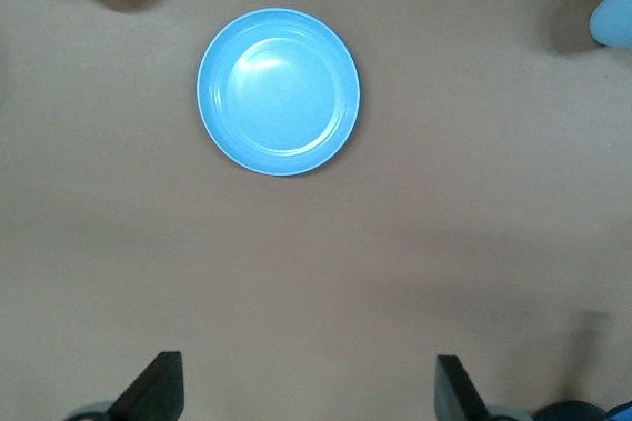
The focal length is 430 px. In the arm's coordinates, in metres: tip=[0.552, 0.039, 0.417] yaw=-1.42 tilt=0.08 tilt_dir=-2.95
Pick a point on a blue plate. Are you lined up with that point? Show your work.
Blue plate: pixel (278, 91)
Going straight down, the gripper lands at: (329, 193)
Gap right in the image ≈ -0.063 m
Gap up in the image ≈ 0.132 m
Image right, in the arm's axes = (cos(yaw), sin(yaw)) = (cos(-1.42), sin(-1.42)) = (0.150, -0.989)
Image up, in the arm's axes = (-sin(yaw), cos(yaw)) = (0.989, 0.150)
Move = gap right · image right + gap up · image up = -0.063 · (0.150, -0.989) + 0.132 · (0.989, 0.150) = (0.121, 0.082) m
Goal = tip + move = (0.552, 0.039) + (0.121, 0.082) = (0.673, 0.121) m
Length of the move = √(0.121² + 0.082²) = 0.146 m
Lined up (within 0.02 m)? 0.146 ≥ 0.02, so no
